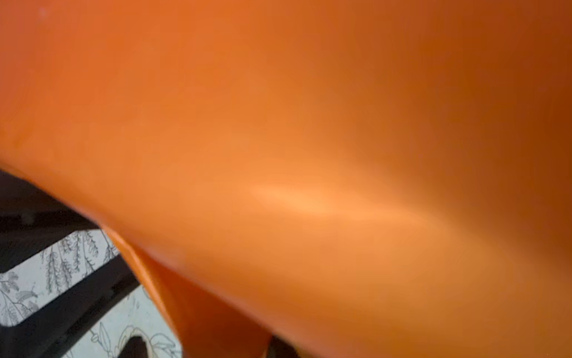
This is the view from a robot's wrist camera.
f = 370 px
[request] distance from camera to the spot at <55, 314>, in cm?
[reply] Approximately 9.4 centimetres
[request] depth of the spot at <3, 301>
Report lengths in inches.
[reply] Approximately 8.5 inches
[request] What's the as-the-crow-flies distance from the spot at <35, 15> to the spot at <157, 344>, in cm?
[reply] Approximately 12.5 centimetres
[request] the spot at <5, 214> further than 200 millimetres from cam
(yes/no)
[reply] No
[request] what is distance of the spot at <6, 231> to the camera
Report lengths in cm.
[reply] Approximately 7.4 centimetres
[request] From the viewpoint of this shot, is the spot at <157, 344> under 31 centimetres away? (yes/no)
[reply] Yes
